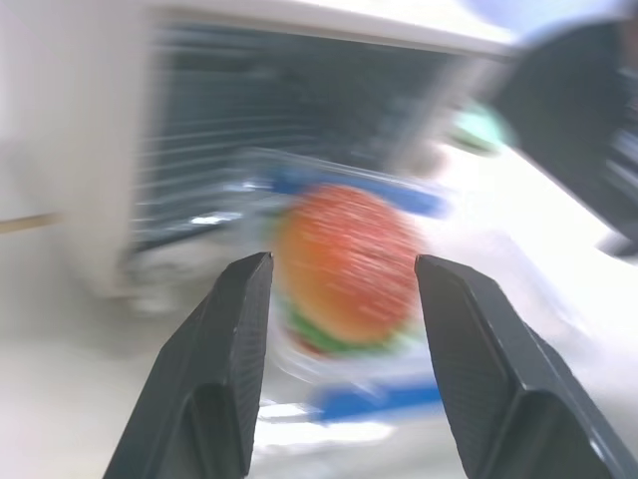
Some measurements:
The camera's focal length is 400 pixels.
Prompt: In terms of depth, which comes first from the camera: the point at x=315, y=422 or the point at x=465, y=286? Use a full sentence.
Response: In the comparison between the point at x=315, y=422 and the point at x=465, y=286, the closer to the camera is the point at x=465, y=286.

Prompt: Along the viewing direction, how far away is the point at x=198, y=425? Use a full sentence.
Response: The point at x=198, y=425 has a depth from the camera of 0.057 metres.

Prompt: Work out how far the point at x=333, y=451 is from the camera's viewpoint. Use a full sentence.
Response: The depth at the point at x=333, y=451 is 0.202 metres.

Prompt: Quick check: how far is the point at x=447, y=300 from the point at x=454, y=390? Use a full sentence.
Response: As the crow flies, the point at x=447, y=300 to the point at x=454, y=390 is 0.017 metres.

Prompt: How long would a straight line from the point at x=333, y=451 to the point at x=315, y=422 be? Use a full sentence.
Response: The distance separating the point at x=333, y=451 and the point at x=315, y=422 is roughly 0.017 metres.

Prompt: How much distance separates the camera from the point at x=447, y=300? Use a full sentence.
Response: The camera is separated from the point at x=447, y=300 by 0.078 metres.

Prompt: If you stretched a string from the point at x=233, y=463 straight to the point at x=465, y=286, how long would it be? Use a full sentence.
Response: The real-world distance between the point at x=233, y=463 and the point at x=465, y=286 is approximately 0.050 metres.

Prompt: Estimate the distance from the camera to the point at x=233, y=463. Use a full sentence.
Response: In this image, the depth of the point at x=233, y=463 is roughly 0.063 metres.

